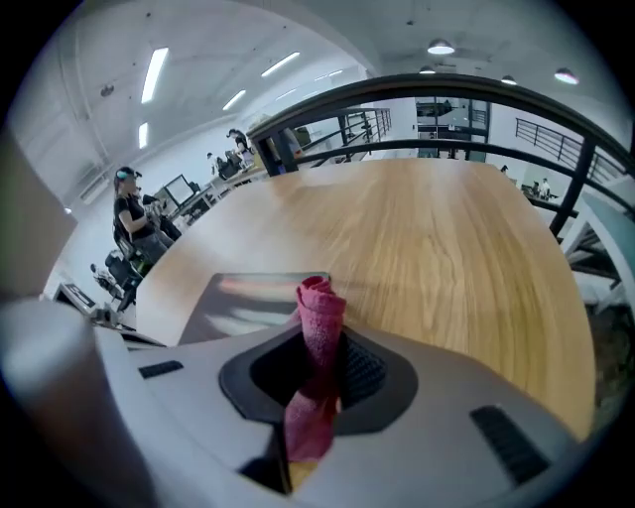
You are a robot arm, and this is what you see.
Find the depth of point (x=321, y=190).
37.7 cm

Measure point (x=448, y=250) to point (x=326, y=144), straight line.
172.5 cm

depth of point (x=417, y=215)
21.2 cm

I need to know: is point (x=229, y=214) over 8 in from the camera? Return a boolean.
True

